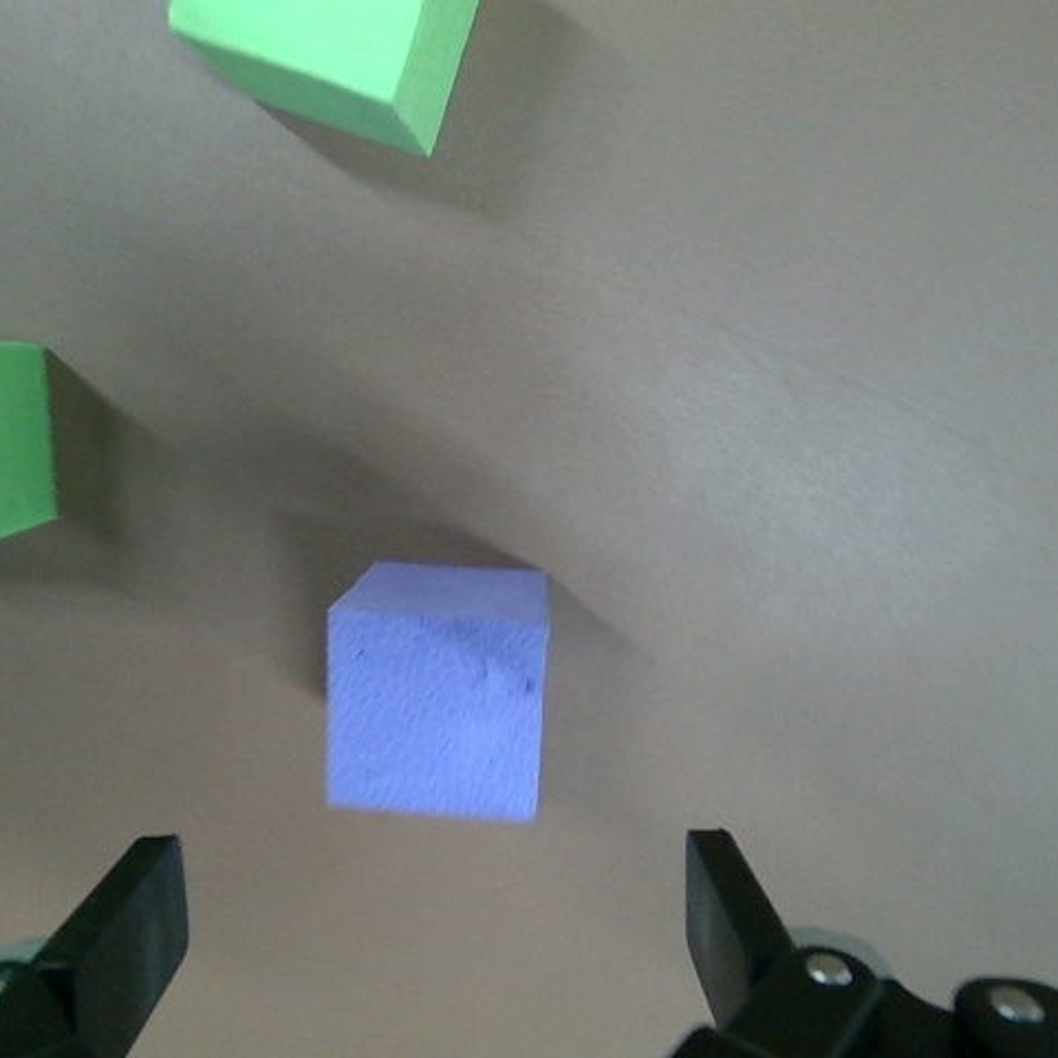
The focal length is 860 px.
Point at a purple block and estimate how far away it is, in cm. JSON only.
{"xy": [437, 688], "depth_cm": 22.7}
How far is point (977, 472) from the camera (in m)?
0.27
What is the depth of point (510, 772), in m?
0.23
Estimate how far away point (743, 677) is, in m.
0.28
